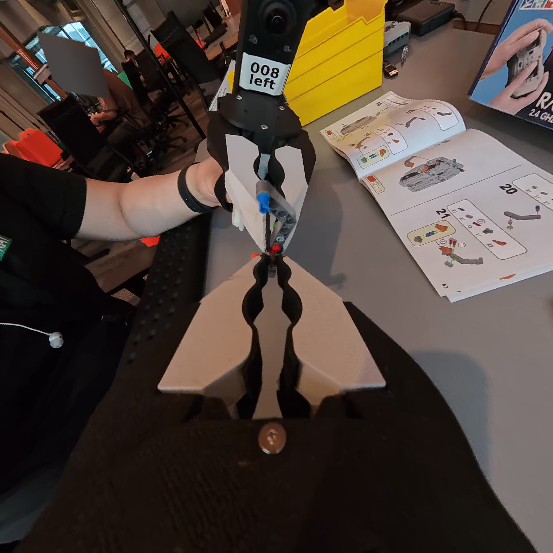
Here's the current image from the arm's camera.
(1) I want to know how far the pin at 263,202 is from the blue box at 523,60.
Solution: About 29.0 cm apart.
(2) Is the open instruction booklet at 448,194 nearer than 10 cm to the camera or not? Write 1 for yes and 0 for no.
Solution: 0
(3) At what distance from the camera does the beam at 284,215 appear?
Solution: 12.6 cm.
